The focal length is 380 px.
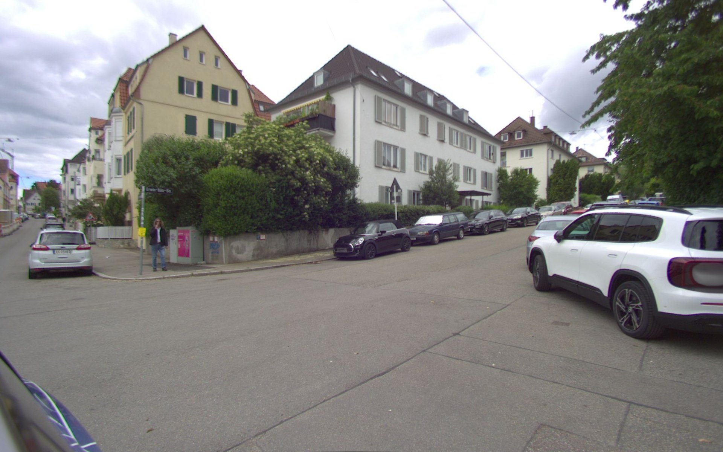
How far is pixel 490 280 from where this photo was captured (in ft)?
27.8

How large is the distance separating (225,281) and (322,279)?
255 centimetres

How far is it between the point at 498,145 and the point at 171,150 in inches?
1375

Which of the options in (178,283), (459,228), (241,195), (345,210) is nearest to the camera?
(178,283)

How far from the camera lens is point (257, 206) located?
48.7 ft

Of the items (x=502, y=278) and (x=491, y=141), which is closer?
(x=502, y=278)

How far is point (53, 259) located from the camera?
12703 mm

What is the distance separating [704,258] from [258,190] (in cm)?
1324

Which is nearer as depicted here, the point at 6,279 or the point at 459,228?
the point at 6,279

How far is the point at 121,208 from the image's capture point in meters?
29.1

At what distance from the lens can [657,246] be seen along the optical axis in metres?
4.46

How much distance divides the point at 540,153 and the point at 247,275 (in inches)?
2111

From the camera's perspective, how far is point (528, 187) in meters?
38.4

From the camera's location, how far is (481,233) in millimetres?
21258

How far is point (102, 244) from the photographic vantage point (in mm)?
28867

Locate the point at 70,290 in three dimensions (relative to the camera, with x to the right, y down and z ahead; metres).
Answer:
(-7.03, 1.59, 9.24)

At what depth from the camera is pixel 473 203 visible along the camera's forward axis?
36.0 meters

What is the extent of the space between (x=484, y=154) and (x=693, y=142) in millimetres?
31089

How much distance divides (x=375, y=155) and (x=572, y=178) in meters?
38.8

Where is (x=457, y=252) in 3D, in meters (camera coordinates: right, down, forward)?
(3.71, 1.00, 13.72)

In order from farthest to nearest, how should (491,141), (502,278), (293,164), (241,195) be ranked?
(491,141) → (293,164) → (241,195) → (502,278)

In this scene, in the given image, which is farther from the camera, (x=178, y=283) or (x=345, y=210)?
(x=345, y=210)

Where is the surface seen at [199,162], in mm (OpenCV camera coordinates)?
(-6706, -2577, 16060)
